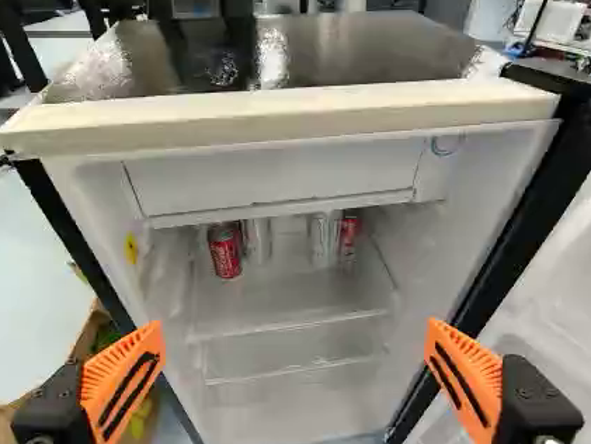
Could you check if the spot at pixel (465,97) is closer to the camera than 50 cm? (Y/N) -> Y
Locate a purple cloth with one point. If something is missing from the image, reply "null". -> null
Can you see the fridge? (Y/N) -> Y
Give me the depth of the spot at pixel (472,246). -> 38.6 cm
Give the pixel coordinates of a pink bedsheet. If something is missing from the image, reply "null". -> null
